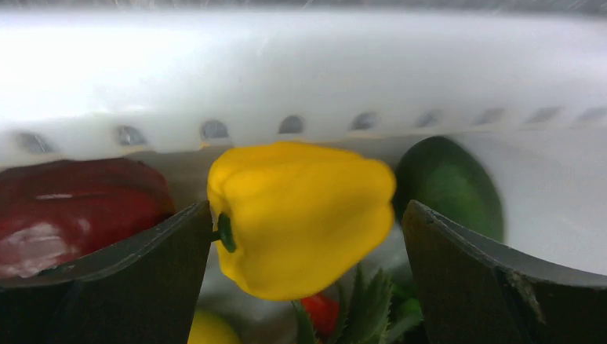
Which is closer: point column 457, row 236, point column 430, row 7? Point column 457, row 236
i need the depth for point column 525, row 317 64 millimetres
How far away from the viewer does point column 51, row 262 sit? 119 millimetres
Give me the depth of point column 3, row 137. 167 millimetres
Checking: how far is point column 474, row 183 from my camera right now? 173 millimetres
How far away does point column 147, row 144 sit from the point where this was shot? 182 millimetres
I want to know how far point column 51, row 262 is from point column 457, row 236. 135 millimetres
